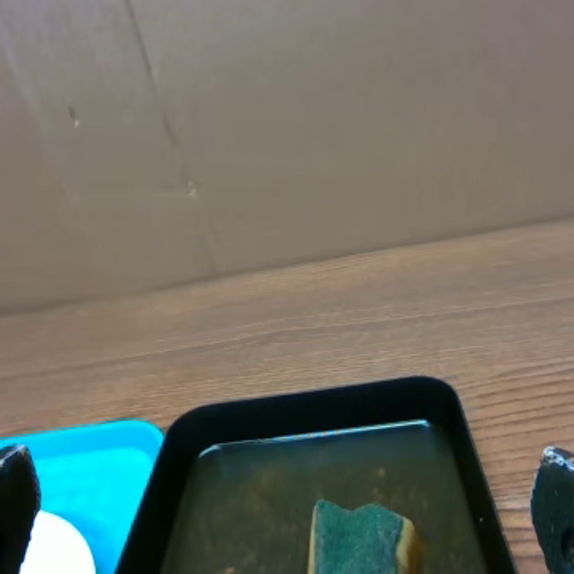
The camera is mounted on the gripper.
**Would the fingertips end up short of the wet black tray at (356, 445) if the gripper moved forward exactly 47cm? Return a boolean.**
False

**Which way in the image, up or down, should the robot move the wet black tray at (356, 445) to put it at the sponge?**
Down.

**Left or right: which lateral move takes the gripper toward the sponge?**
Right.

**Looking at this image, if the gripper moves 5cm forward, will the fingertips stop short of the sponge? Return a boolean.**
True

**gripper needs to avoid the wet black tray at (356, 445) — move left or right?**
Left.

